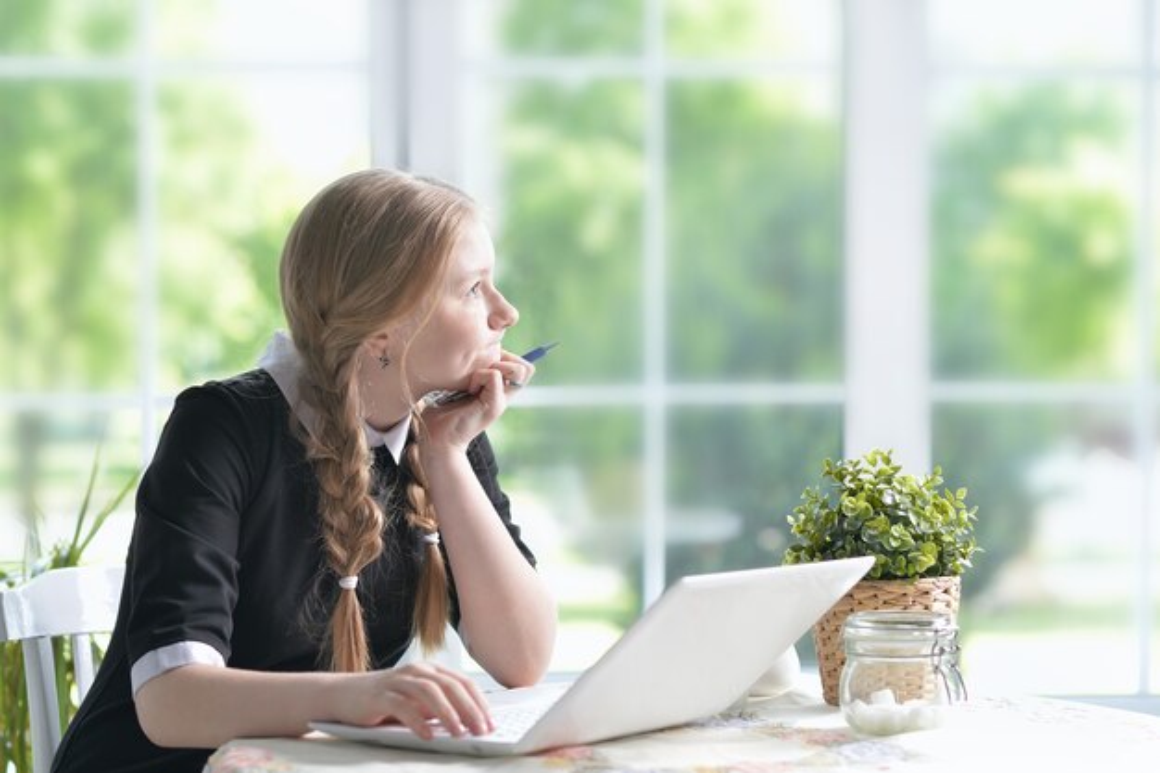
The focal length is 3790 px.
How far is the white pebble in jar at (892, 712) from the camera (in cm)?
301.1
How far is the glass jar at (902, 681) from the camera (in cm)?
301.5
